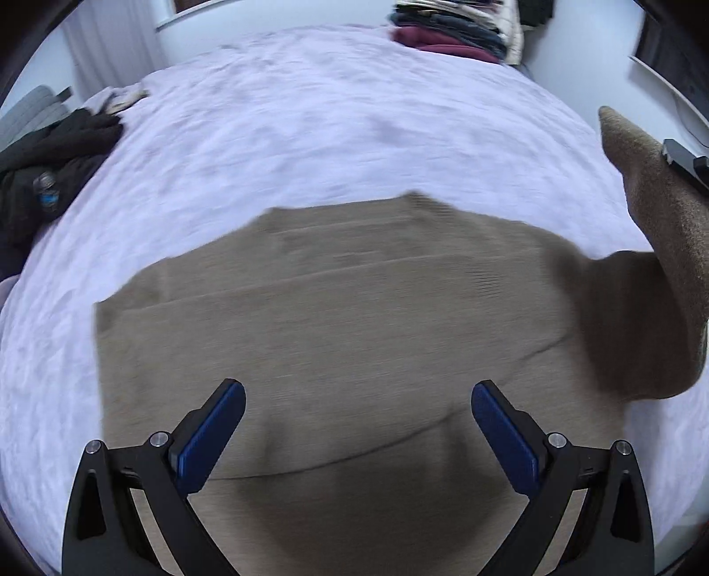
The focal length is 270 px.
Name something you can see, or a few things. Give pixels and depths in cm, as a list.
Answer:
- soft textured lilac bedspread (309, 124): 29.0 cm

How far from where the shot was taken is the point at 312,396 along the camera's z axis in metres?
0.163

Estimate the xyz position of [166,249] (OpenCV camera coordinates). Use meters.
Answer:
(-0.193, -0.055, 0.228)

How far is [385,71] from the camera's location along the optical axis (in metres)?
0.377

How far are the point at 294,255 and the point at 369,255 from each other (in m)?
0.059

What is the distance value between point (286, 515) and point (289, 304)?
0.145 metres

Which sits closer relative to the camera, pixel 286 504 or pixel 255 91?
pixel 286 504

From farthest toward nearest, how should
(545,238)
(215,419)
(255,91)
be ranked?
(255,91) > (545,238) > (215,419)

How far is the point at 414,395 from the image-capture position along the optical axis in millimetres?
162

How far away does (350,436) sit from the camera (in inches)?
5.95

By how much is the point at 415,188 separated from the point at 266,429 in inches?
9.33

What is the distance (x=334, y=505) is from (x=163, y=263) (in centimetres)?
24.3

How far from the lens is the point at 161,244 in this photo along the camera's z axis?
0.230 m

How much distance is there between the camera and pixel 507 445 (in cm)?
7.6

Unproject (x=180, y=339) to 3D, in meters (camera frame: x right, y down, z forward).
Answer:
(-0.137, 0.028, 0.182)

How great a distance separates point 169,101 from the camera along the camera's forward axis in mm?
422

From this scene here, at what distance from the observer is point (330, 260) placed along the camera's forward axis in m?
0.207

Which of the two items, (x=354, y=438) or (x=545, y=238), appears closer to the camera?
(x=354, y=438)
